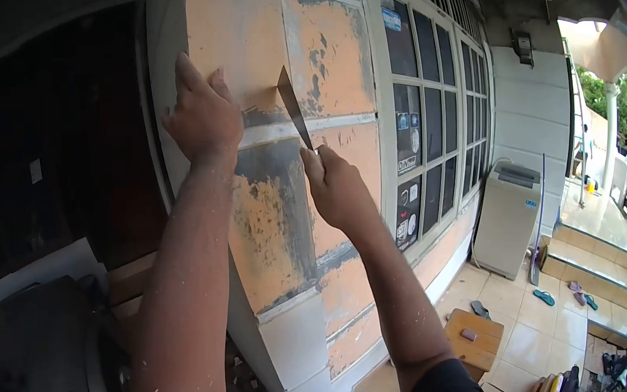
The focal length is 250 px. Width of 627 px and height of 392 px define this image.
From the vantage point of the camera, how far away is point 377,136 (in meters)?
0.65

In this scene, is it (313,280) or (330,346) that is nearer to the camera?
(313,280)

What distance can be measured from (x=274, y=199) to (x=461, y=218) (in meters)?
1.51

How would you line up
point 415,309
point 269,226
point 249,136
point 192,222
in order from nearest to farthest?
point 192,222 → point 415,309 → point 249,136 → point 269,226

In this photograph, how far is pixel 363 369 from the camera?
0.99m

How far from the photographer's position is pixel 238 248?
1.238 feet

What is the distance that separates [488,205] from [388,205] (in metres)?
1.49

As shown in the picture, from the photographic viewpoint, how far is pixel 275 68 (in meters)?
0.34

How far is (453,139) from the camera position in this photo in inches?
44.25

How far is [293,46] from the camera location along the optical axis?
0.43m

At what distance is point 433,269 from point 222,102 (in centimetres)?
137.5

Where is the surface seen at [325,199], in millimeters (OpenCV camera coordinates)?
(15, 5, 296)

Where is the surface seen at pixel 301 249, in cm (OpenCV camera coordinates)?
(-2.2, 10.1, 45.9)

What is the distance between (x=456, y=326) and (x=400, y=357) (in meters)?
0.83

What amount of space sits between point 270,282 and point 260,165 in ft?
0.70

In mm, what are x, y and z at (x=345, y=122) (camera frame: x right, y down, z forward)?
(77, -176, 570)

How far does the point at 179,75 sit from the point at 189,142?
0.327ft

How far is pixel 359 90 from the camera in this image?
575 mm

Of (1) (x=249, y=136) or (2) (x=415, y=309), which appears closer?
(2) (x=415, y=309)

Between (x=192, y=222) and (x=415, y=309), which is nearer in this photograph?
(x=192, y=222)

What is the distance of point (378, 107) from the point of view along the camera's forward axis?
64.1 cm

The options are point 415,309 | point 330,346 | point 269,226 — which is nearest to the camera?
point 415,309

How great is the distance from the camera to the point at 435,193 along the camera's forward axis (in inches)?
42.03
